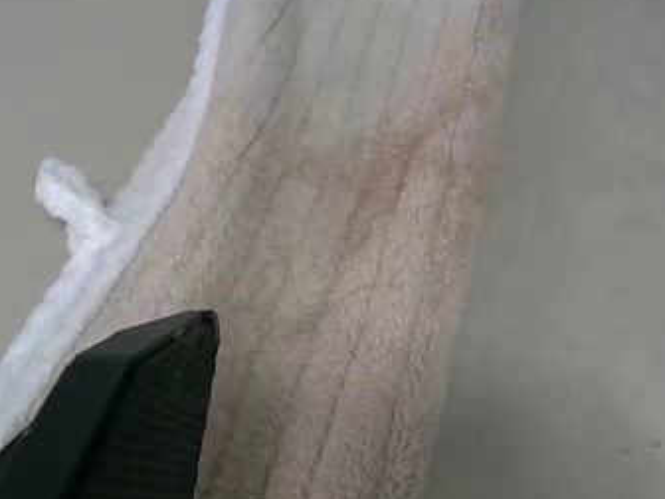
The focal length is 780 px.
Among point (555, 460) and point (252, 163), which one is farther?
point (252, 163)

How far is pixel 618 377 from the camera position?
154 millimetres

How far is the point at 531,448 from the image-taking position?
14.6 cm

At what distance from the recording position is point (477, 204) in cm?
18.8

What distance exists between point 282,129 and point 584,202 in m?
0.08

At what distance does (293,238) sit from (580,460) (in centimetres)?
7.8

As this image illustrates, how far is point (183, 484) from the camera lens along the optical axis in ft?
0.30

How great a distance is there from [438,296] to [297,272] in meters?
0.03

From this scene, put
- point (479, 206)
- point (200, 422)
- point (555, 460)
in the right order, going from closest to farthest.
point (200, 422) < point (555, 460) < point (479, 206)

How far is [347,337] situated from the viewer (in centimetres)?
15.9

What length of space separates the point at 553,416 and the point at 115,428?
10.3cm

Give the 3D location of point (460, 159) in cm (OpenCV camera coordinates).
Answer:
(3.2, -2.2, 19.4)

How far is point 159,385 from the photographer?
82mm

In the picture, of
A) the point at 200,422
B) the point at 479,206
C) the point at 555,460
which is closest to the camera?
the point at 200,422

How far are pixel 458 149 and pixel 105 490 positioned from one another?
0.15m

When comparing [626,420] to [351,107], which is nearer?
[626,420]

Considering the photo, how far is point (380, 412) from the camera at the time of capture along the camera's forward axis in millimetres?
149

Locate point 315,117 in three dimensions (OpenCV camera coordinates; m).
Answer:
(-0.004, -0.035, 0.209)

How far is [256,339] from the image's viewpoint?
0.527 ft

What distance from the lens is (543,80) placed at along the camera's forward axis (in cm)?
21.9

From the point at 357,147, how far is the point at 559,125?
2.16 inches

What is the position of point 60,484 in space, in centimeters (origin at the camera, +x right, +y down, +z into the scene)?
(-2.2, 1.9, 6.3)

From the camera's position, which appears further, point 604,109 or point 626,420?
point 604,109
